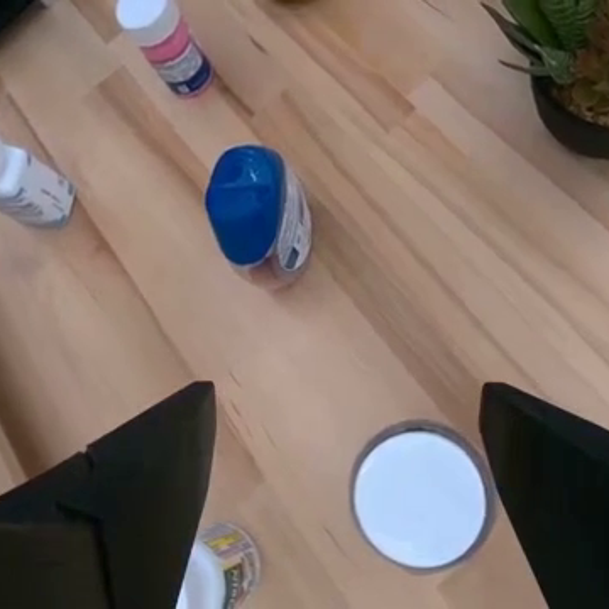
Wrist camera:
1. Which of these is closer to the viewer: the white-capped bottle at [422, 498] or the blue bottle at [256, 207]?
The white-capped bottle, I think.
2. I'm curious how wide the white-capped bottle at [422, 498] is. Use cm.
Roughly 5.5 cm.
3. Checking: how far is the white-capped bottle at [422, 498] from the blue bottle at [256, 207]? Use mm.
~163 mm
